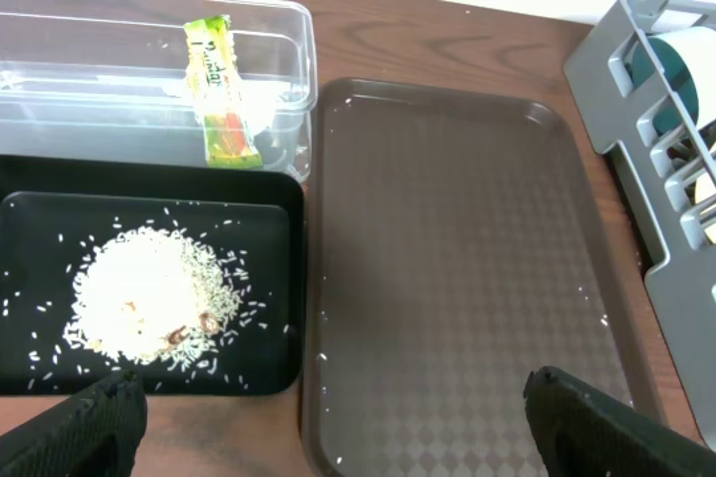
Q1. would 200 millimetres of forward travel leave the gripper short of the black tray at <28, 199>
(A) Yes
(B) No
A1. (A) Yes

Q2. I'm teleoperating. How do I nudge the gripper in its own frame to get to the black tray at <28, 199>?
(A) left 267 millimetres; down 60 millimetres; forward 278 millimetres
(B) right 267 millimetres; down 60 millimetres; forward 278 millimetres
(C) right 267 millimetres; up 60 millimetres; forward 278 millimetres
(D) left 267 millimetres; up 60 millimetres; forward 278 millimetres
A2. (A) left 267 millimetres; down 60 millimetres; forward 278 millimetres

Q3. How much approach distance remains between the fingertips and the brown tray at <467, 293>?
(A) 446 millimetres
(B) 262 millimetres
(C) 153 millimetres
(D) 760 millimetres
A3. (B) 262 millimetres

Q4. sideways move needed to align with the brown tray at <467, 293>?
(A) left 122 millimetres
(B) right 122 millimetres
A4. (B) right 122 millimetres

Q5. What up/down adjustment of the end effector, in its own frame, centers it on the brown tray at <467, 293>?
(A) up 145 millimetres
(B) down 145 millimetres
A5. (B) down 145 millimetres

